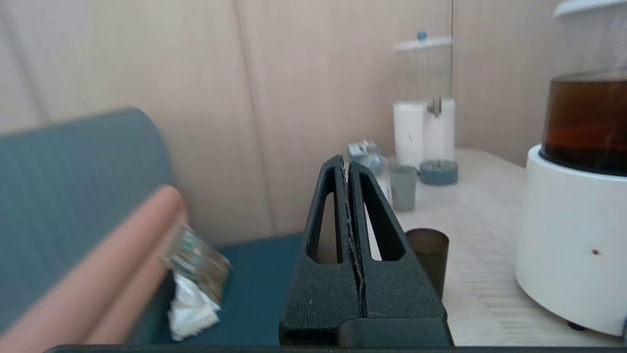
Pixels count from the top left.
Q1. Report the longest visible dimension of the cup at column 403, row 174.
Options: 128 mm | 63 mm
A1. 128 mm

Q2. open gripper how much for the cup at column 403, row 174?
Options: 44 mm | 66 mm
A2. 66 mm

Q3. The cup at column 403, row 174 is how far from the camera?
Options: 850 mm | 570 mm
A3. 850 mm

